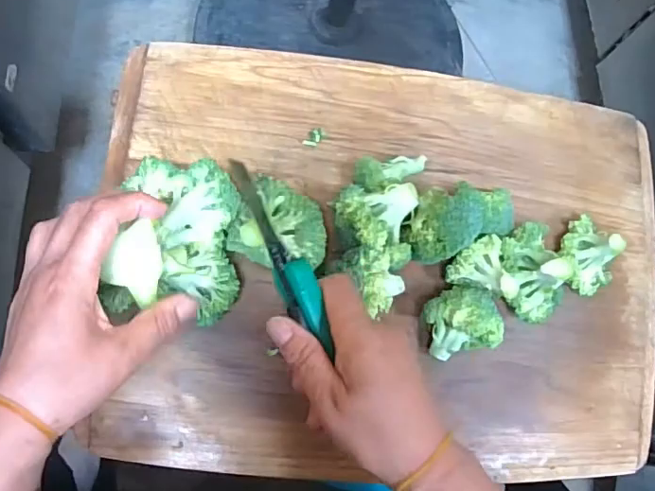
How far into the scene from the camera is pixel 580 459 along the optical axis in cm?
43.9

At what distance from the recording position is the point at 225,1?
2.763 ft

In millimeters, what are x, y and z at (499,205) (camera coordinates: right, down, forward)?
(133, -31, 436)

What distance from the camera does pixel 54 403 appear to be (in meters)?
0.255

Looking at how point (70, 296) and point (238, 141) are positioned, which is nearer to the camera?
point (70, 296)

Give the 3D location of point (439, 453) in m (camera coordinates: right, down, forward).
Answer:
(0.059, 0.108, 0.287)

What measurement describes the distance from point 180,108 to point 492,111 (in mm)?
266

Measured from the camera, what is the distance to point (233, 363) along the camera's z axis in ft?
1.360

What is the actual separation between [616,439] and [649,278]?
0.493ft

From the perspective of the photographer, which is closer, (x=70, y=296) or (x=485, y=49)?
(x=70, y=296)

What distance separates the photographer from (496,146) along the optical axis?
1.579 feet

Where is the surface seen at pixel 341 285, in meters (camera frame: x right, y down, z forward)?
(0.008, 0.022, 0.325)

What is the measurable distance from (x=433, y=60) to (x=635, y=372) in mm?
559

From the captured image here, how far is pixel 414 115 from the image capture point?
47.2 cm

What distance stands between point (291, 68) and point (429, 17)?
0.515 meters

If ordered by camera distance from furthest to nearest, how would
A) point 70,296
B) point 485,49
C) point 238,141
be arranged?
point 485,49, point 238,141, point 70,296

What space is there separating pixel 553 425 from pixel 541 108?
0.280 metres

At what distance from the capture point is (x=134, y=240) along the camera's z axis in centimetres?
31.1

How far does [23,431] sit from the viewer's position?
0.795ft

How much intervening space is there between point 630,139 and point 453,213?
0.813ft

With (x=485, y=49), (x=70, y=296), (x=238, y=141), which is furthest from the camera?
(x=485, y=49)

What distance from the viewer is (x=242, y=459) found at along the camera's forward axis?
405mm
